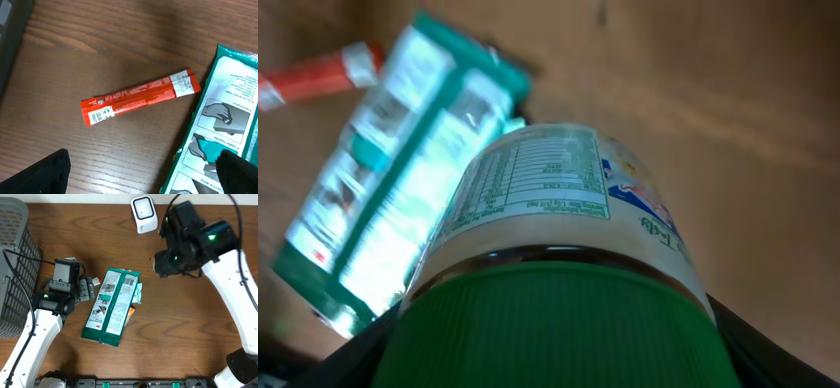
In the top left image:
The straight-line distance between the gripper tips and the red stick packet at (140,96) is 13.4 centimetres.
